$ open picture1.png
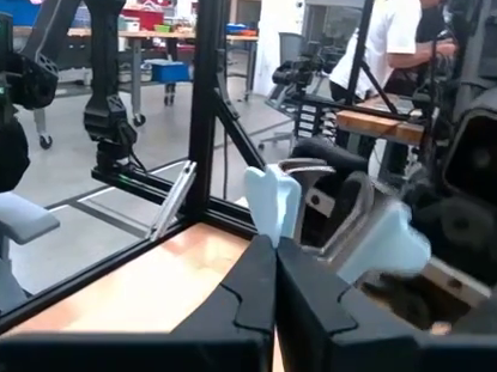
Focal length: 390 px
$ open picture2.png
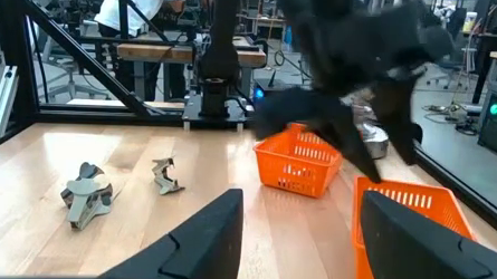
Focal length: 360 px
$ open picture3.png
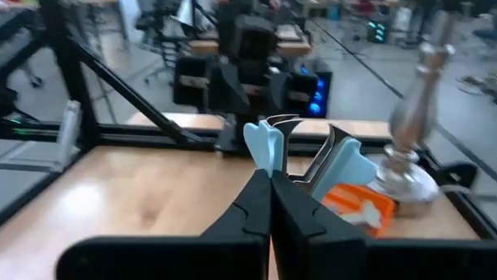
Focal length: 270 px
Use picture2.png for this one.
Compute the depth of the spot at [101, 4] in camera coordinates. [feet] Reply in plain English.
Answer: The image puts the spot at [101, 4] at a depth of 7.3 feet.
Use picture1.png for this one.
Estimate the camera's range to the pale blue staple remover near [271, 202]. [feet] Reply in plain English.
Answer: The z-distance from the camera to the pale blue staple remover near [271, 202] is 0.4 feet.
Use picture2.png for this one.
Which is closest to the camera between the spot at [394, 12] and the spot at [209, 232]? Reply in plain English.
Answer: Between the spot at [394, 12] and the spot at [209, 232], the one more in the foreground is the spot at [209, 232].
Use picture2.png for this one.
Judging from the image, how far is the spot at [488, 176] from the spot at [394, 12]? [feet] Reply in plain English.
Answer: In the real scene, the spot at [488, 176] and the spot at [394, 12] are separated by 9.1 feet, point to point.
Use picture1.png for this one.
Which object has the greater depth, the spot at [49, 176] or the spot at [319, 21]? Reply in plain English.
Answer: Checking the spot at [49, 176] against the spot at [319, 21], the farther from the camera turns out to be the spot at [319, 21].
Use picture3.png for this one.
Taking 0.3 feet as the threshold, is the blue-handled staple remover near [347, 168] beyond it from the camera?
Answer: Yep
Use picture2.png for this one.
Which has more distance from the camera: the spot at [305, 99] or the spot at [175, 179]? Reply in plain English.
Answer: Between the spot at [175, 179] and the spot at [305, 99], the more distant from the lens is the spot at [175, 179].
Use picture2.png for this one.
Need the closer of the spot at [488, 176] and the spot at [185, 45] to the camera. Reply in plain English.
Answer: Of the spot at [488, 176] and the spot at [185, 45], the lower depth value goes to the spot at [185, 45].
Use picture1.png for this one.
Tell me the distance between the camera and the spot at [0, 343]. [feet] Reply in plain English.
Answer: Along the camera's viewing axis, the spot at [0, 343] is 0.1 feet out.
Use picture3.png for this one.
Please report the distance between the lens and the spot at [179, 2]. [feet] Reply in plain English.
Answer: The spot at [179, 2] is at a depth of 6.7 feet.
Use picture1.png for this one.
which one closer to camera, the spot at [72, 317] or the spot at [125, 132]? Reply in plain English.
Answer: Of the spot at [72, 317] and the spot at [125, 132], the shallower in depth is the spot at [72, 317].
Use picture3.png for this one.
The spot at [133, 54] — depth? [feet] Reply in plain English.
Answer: The spot at [133, 54] has a depth from the camera of 14.3 feet.
